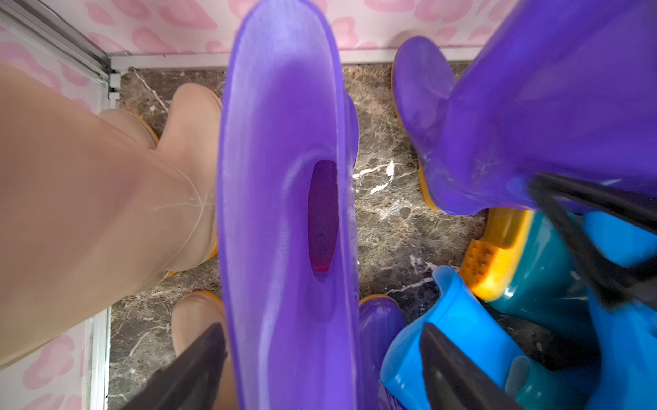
Input: Which one's nearer, the spot at column 164, row 62 or the spot at column 72, row 200?
a) the spot at column 164, row 62
b) the spot at column 72, row 200
Output: b)
Input: I want to know how far the spot at column 388, row 35 is from the camera.
a) 577 millimeters
b) 938 millimeters
c) 355 millimeters
Output: c)
Input: Which sits closer to the camera, the spot at column 376, row 364 or the spot at column 206, row 280, in this frame?
a) the spot at column 206, row 280
b) the spot at column 376, row 364
Output: b)
Input: closer to camera: the spot at column 129, row 77 or the spot at column 198, row 92?
a) the spot at column 198, row 92
b) the spot at column 129, row 77
Output: a)
Input: distance the spot at column 376, row 364 and the spot at column 129, row 77
a) 304 millimeters
b) 540 millimeters
Output: b)
